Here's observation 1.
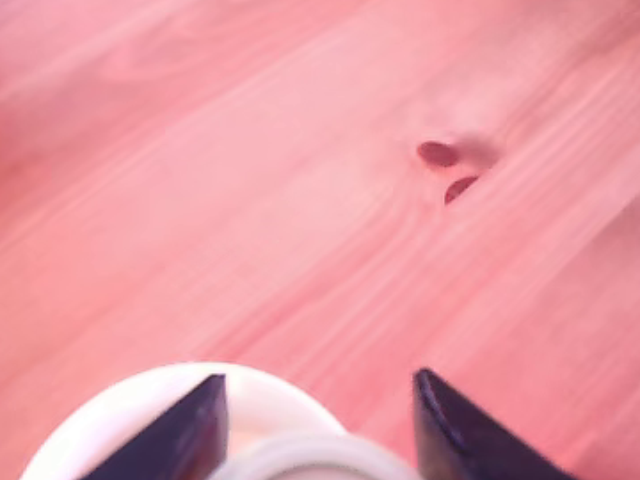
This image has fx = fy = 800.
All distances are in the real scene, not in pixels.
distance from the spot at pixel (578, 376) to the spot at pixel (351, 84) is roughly 0.144 m
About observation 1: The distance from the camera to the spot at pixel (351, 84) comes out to 0.333 m.
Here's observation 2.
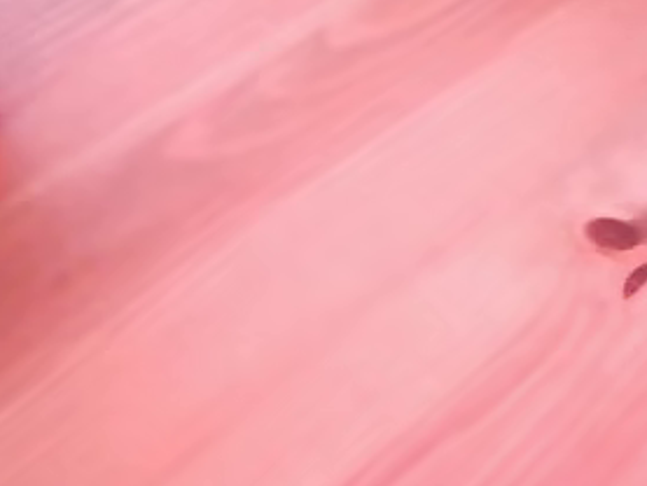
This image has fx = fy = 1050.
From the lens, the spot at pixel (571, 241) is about 0.314 m away.
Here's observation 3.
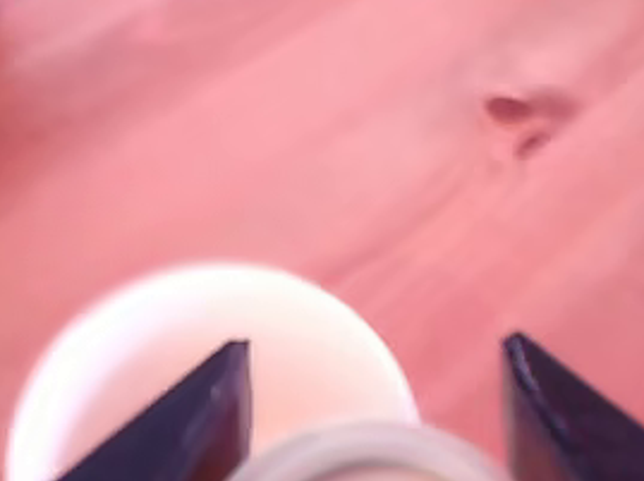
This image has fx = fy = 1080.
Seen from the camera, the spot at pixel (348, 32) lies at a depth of 0.396 m.
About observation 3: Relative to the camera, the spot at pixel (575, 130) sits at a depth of 0.374 m.
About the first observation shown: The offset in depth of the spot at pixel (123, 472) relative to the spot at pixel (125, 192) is -0.197 m.
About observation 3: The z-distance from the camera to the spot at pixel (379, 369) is 0.234 m.
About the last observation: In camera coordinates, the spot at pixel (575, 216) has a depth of 0.353 m.
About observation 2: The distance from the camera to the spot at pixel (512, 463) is 0.274 m.
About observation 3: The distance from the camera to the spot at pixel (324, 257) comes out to 0.340 m.
